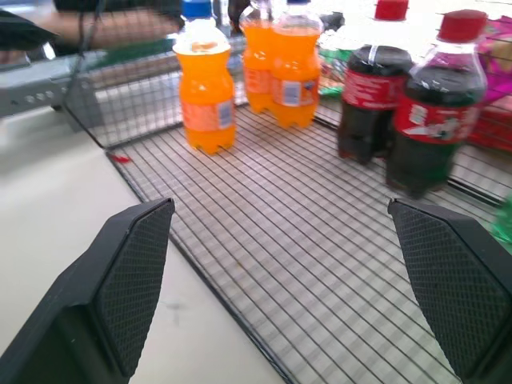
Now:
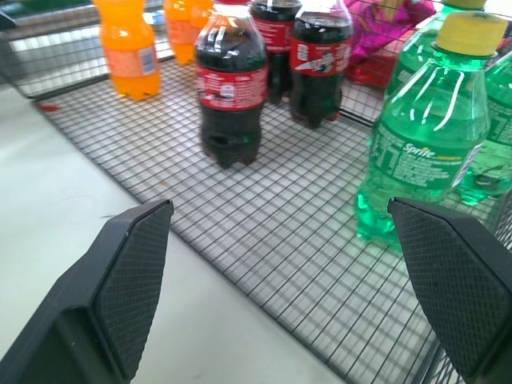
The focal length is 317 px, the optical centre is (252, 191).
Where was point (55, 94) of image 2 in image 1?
[129, 143]
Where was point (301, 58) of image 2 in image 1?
[414, 121]
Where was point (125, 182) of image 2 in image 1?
[193, 257]
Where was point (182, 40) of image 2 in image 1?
[259, 89]
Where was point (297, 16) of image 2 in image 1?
[410, 73]
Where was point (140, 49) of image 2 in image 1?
[218, 102]
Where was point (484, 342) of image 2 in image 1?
on the gripper
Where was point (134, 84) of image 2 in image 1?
[208, 138]
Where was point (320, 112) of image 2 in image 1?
[425, 182]
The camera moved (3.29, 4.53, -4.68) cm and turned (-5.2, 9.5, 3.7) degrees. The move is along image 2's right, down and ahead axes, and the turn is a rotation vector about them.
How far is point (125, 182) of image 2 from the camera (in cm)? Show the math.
In image 1: (193, 257)
Lens distortion: small
Without the rotation = (193, 257) rotated by (5.2, -9.5, -3.7) degrees = (141, 235)
Shift in y = 235 - 182 = 53 px
Pixels from centre = 235 - 191 = 44 px
Depth = (focal length · move down - pixels from centre · move ahead) / shift = (317 · 4.53 - 44 · (-4.68)) / 53 = (1436.01 - (-205.92)) / 53 = 1641.93 / 53 = 31.0 cm
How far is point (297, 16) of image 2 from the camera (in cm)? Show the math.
In image 1: (410, 73)
Lens distortion: small
Without the rotation = (410, 73) rotated by (5.2, -9.5, -3.7) degrees = (345, 40)
Shift in x = 345 - 297 = 48 px
Pixels from centre = 345 - 252 = 93 px
Depth = (focal length · move right - pixels from centre · move ahead) / shift = (317 · 3.29 - 93 · (-4.68)) / 48 = (1042.93 - (-435.24)) / 48 = 1478.17 / 48 = 30.8 cm
